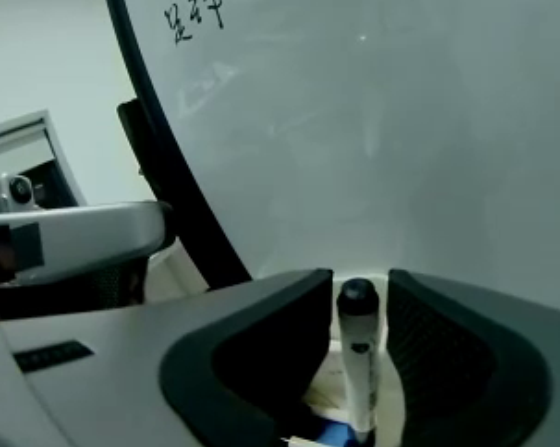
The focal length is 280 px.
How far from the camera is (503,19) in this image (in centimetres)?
6.8

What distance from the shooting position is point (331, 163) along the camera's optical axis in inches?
5.78

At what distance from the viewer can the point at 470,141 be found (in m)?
0.105

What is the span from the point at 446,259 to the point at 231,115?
15.2 centimetres

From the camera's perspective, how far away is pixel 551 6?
0.177 feet

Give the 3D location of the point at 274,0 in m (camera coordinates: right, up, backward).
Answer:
(-0.009, 0.107, -0.111)

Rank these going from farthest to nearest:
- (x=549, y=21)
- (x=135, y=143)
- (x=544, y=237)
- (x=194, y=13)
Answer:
(x=135, y=143) > (x=194, y=13) > (x=544, y=237) > (x=549, y=21)

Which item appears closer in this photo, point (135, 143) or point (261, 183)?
point (261, 183)

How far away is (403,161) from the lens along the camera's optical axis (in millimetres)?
127

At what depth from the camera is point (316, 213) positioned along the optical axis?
17.1 cm

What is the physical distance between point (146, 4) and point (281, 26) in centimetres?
10.7

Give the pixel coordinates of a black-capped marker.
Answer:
(357, 381)

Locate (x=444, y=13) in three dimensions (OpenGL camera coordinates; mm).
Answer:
(66, 85, -79)

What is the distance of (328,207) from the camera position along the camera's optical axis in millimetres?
164

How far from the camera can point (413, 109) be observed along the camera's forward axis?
11.0 centimetres

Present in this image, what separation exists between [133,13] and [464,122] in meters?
0.223

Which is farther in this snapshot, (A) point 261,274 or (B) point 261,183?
(A) point 261,274

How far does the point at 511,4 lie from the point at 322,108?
0.103m
